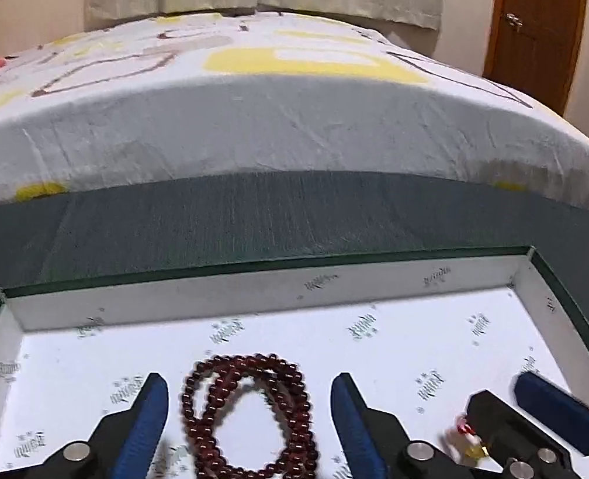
Question: Depth reading at point [444, 255] (cm)? A rough figure will do.
Answer: 20 centimeters

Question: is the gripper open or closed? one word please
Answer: open

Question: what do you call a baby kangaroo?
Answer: a joey

Question: How much farther away does point [458, 82] sit than the tray near [426, 289] (cm)? A rough figure will do.
Answer: 24 centimeters

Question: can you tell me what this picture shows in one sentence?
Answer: a gripper is reaching toward a loop of dark red beads in a white-lined open drawer or box, with a patterned sheet draped over something behind it.

Question: Less than 30 centimeters from the camera: is that where the beads near [250, 433] is?
Answer: yes

Question: How far does the tray near [426, 289] sit from the beads near [250, 433] (cm)? A rough figure will do.
Answer: 13 centimeters

